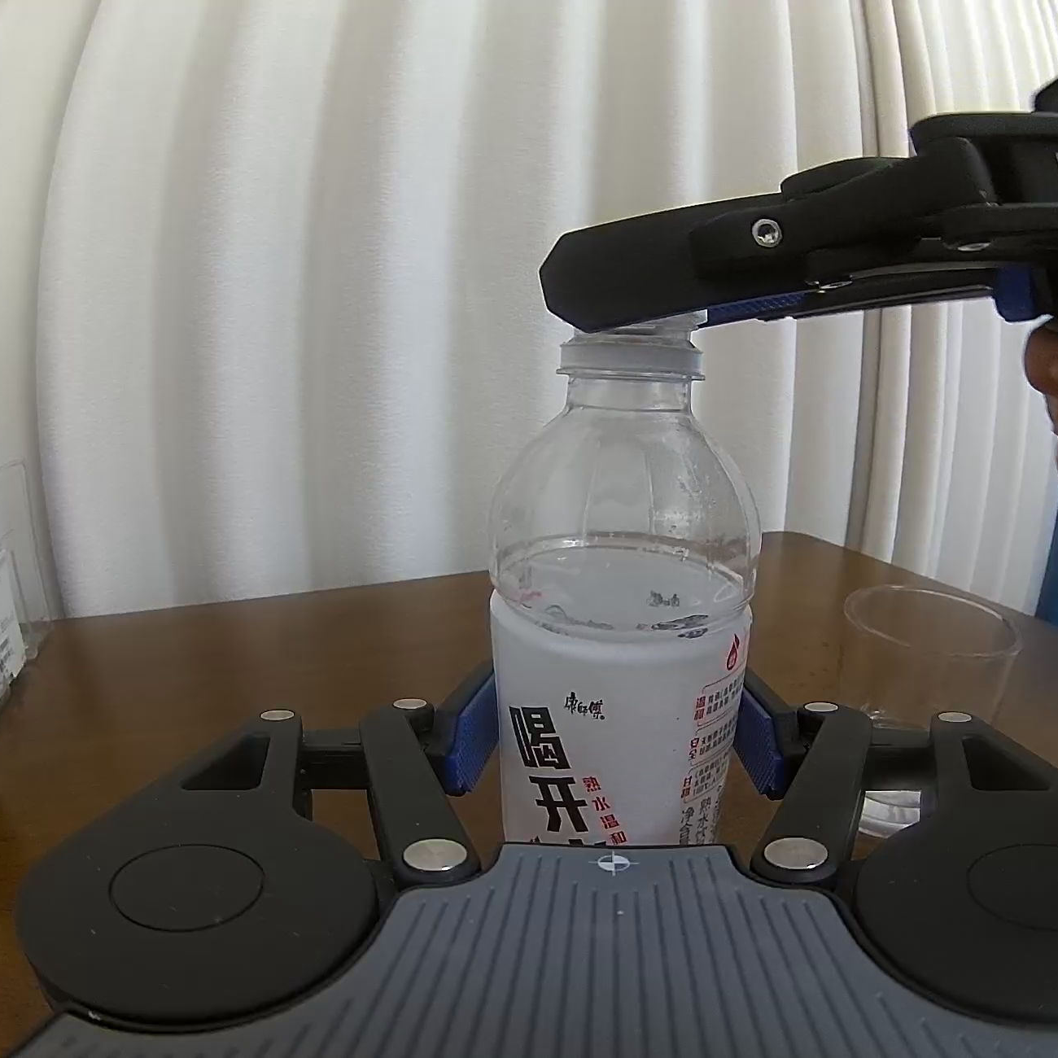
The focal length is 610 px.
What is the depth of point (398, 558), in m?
0.523
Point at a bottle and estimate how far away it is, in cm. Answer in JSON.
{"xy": [625, 526], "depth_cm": 11.1}
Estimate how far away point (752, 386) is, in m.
0.618
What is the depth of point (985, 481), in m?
0.789
